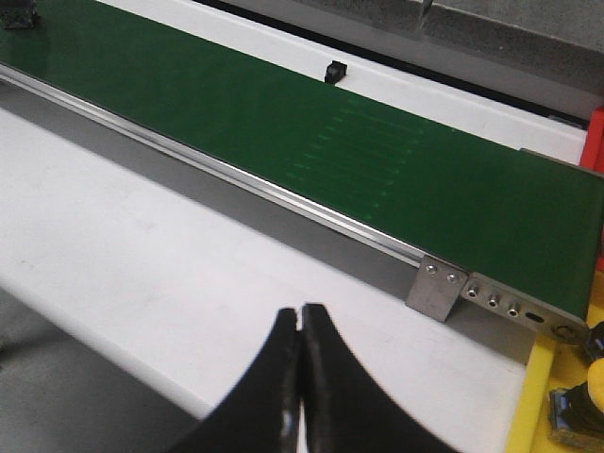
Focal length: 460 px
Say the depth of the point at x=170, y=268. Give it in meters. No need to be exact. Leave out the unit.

0.40

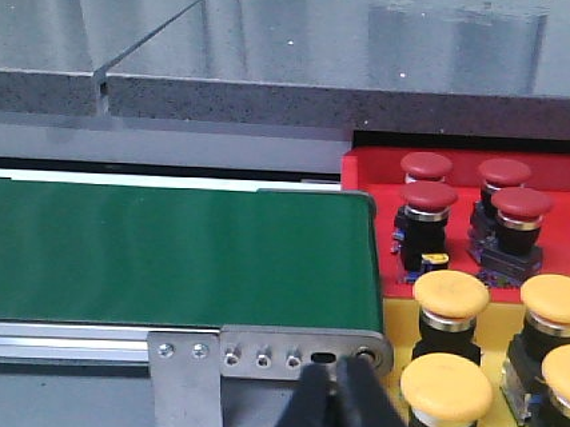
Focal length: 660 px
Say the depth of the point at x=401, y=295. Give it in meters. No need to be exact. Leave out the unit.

0.40

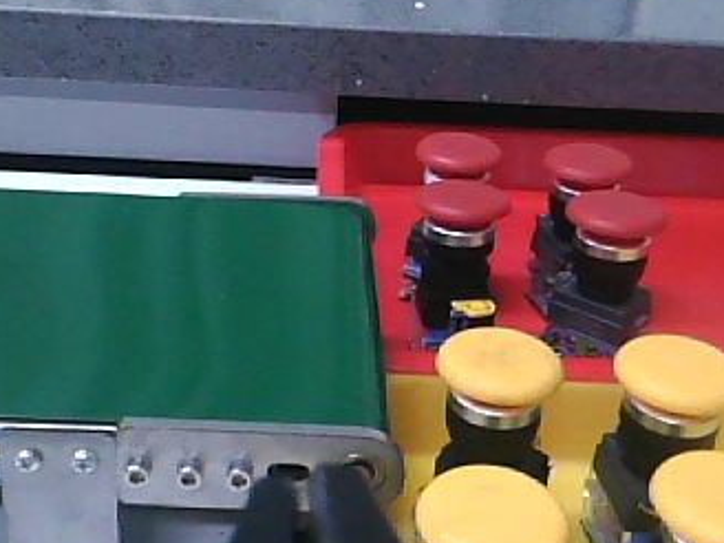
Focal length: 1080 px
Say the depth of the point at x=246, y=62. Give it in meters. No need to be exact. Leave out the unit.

0.58

